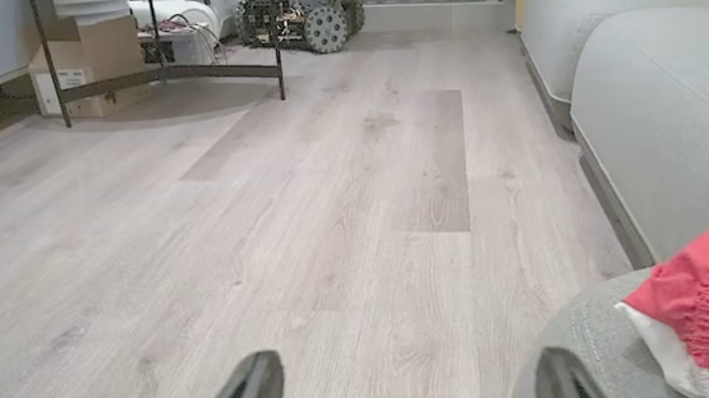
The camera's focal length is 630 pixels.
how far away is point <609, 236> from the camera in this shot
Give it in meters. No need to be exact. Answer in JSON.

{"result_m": 1.2}

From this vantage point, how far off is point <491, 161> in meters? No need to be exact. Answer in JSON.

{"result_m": 1.7}

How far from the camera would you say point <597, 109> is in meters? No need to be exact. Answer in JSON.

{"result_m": 1.3}

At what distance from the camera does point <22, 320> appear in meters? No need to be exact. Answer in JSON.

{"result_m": 1.1}

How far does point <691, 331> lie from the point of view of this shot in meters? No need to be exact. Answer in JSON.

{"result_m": 0.3}

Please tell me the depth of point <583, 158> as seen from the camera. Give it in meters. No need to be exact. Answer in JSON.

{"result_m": 1.6}

